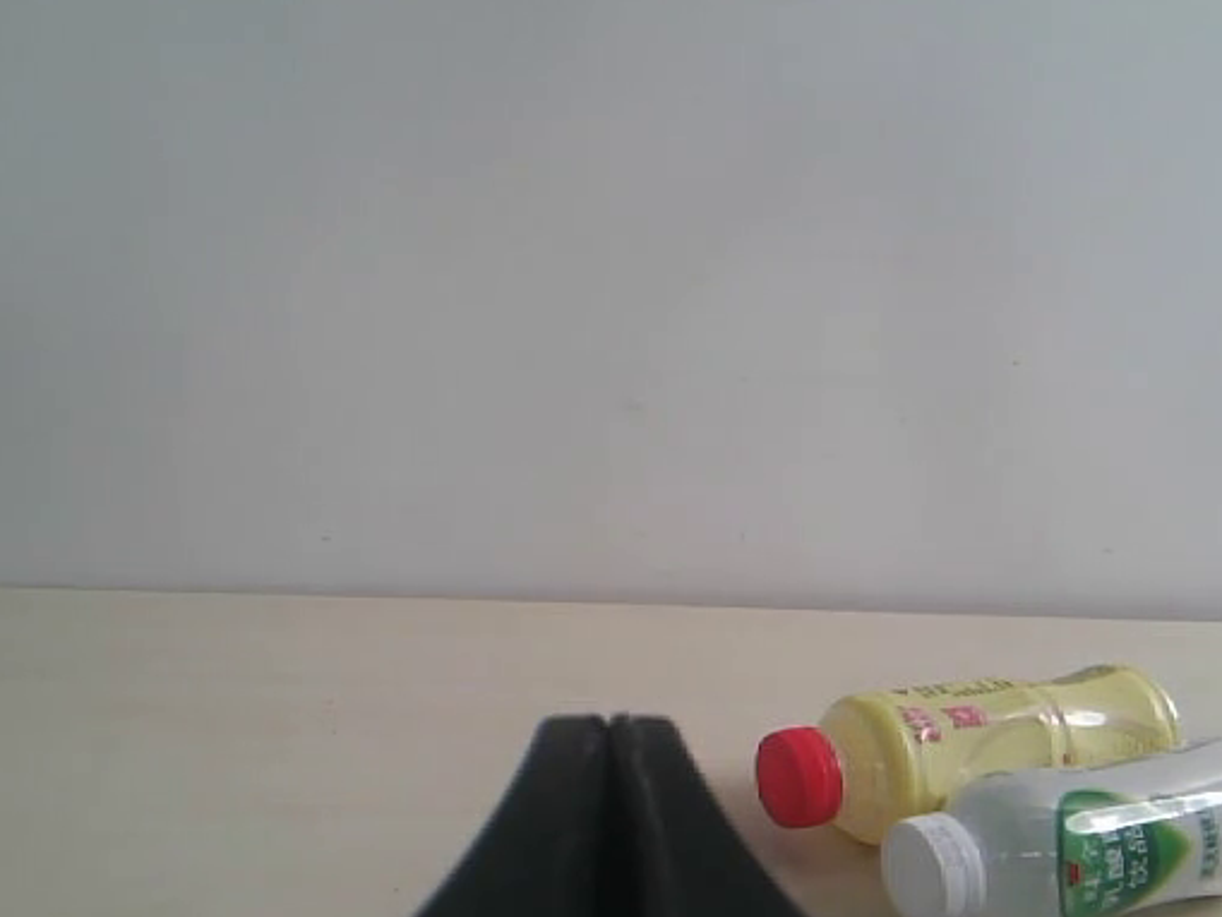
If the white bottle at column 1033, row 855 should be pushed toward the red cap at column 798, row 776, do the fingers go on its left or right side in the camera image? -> Right.
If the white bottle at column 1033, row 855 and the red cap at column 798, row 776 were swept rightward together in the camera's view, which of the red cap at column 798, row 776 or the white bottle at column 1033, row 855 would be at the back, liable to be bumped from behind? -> The red cap.
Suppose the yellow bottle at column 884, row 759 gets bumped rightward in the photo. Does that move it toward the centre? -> No.
